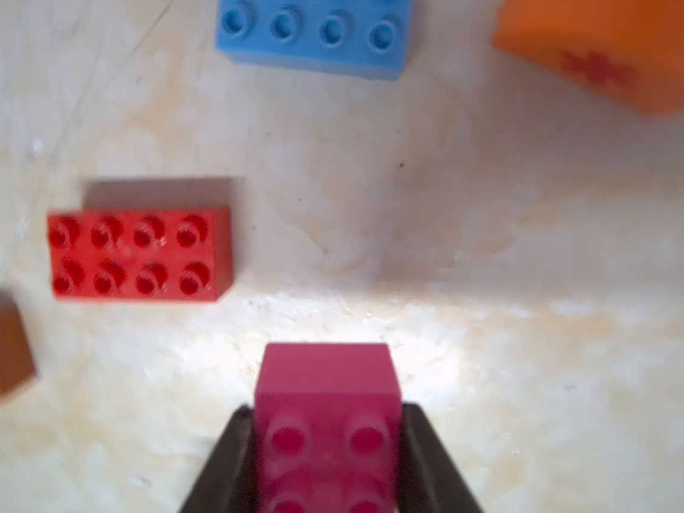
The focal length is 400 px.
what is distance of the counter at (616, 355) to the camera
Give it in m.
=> 0.172
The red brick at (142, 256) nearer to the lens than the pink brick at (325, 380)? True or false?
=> False.
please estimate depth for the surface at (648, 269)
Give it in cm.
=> 16.4
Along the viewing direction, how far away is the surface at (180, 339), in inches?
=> 6.9
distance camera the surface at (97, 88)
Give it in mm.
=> 155
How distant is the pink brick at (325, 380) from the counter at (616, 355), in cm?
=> 13.8
